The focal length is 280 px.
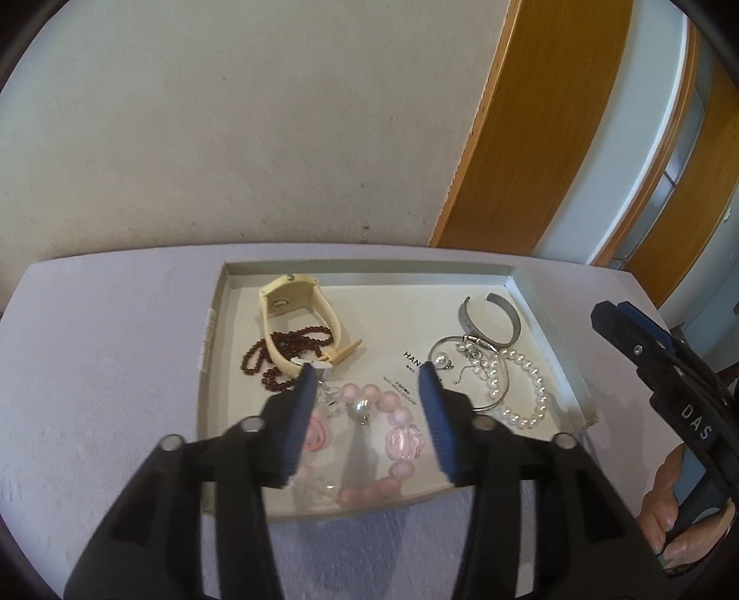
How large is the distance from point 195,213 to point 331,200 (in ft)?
0.489

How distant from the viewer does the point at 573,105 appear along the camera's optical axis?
0.188 m

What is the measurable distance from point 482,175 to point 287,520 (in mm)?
335

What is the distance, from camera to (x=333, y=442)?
16.5 cm

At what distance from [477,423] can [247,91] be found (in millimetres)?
271

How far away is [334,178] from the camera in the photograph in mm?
259

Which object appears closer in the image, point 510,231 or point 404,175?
point 404,175

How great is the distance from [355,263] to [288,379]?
0.372 ft

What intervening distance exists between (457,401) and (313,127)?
0.239m

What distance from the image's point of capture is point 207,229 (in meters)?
0.269

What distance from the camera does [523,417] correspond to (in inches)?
7.54

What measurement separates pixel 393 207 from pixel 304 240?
0.105 meters

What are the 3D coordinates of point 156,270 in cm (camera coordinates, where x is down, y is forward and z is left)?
(-3.1, 22.6, 21.3)

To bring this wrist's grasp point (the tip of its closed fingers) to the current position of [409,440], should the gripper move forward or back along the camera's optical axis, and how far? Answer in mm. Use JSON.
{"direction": "forward", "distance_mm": 43}

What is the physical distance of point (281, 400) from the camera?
9.1 centimetres

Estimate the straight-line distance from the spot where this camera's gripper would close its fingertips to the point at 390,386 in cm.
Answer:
7.6

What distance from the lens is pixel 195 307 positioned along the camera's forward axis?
0.211m

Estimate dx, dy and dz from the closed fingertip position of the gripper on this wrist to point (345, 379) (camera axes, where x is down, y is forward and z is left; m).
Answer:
(0.020, 0.066, 0.016)

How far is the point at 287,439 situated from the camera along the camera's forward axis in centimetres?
7.5

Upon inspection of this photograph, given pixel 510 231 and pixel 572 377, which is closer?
pixel 572 377

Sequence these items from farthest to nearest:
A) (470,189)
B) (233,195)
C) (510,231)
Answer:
1. (510,231)
2. (470,189)
3. (233,195)

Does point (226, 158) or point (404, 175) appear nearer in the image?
point (226, 158)

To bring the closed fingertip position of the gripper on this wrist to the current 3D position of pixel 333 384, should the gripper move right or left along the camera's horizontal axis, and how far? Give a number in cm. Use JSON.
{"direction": "left", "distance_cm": 2.4}

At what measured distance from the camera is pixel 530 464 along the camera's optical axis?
63 mm

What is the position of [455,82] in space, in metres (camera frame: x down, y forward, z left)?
(-0.199, 0.192, -0.079)

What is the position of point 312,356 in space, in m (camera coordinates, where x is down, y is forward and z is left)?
(0.039, 0.197, 0.039)

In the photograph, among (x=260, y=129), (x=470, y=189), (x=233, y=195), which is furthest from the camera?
(x=470, y=189)
